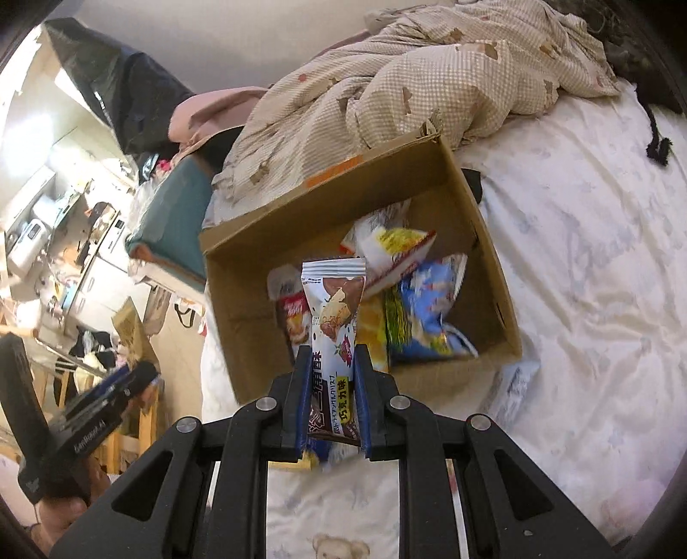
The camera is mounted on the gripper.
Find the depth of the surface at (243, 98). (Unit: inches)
About 32.8 in
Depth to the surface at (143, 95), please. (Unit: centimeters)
About 64.1 cm
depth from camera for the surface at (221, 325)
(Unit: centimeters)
About 28.0 cm
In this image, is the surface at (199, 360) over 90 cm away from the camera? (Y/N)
Y
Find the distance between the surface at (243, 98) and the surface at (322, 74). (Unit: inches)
About 23.0 in
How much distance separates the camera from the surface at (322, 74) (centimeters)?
About 45.4 cm
